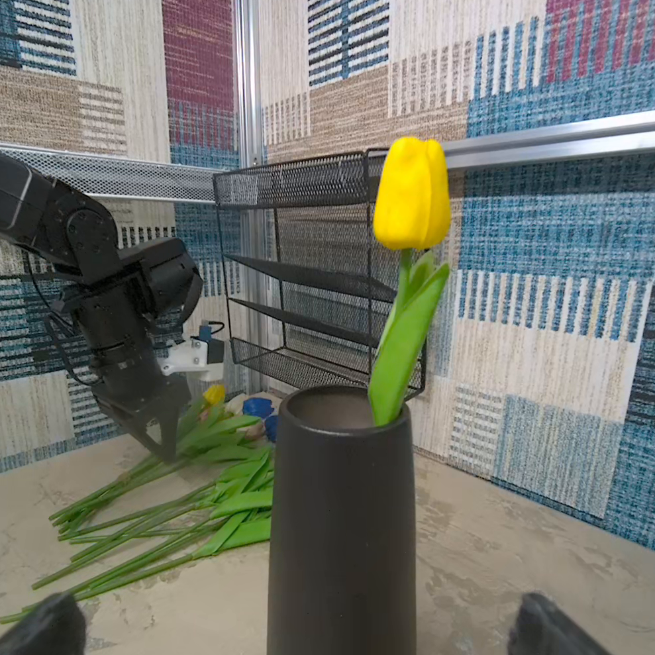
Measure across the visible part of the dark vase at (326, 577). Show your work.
True size ≈ 8.0 cm
Edges: (268, 577), (415, 579)
Apparent size = √((415 - 268)² + (579 - 577)²) = 147 px
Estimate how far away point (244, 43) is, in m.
0.79
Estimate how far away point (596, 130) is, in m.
0.42
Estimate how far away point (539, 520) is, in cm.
50.7
